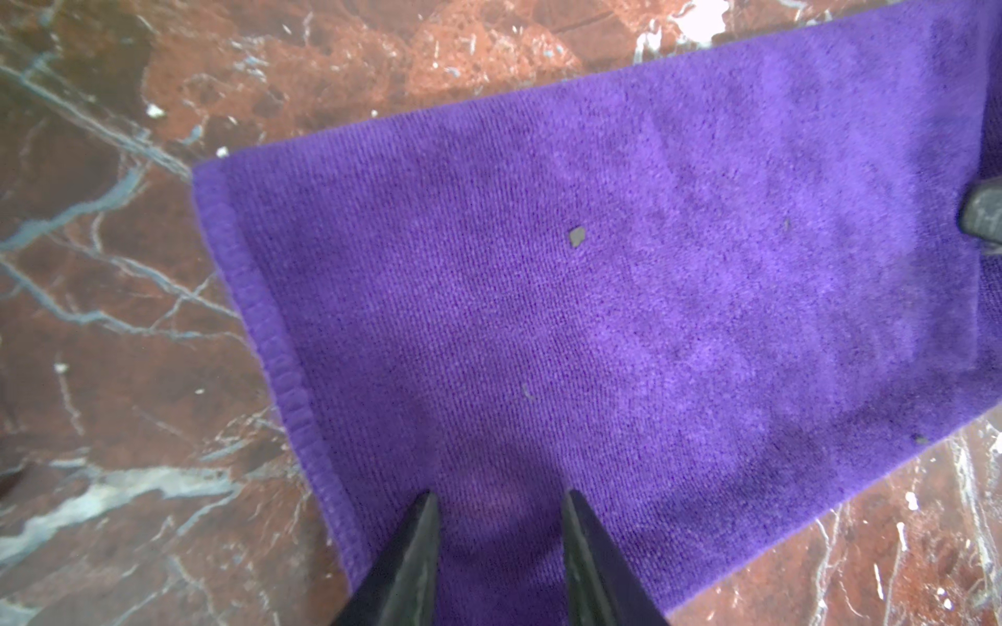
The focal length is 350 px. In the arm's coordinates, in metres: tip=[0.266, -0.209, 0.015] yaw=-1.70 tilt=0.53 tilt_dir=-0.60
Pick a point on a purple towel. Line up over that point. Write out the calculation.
Purple towel: pixel (707, 366)
Going straight down, the gripper lands at: (493, 507)
Error right in the picture: about 0.069 m
Error up in the picture: about 0.034 m
Picture right, in the arm's axes = (cos(yaw), sin(yaw)) = (cos(-1.70), sin(-1.70)) = (-0.129, -0.992)
Picture up, in the arm's axes = (-sin(yaw), cos(yaw)) = (0.992, -0.129)
Move = error right * picture right + error up * picture up = 0.069 * (-0.129, -0.992) + 0.034 * (0.992, -0.129) = (0.025, -0.073) m
Goal = tip + move = (0.266, -0.209) + (0.025, -0.073) = (0.291, -0.282) m
Length of the move = sqrt(0.025^2 + (-0.073)^2) = 0.077 m
Lined up before moving (within 0.02 m)? 0.077 >= 0.02, so no
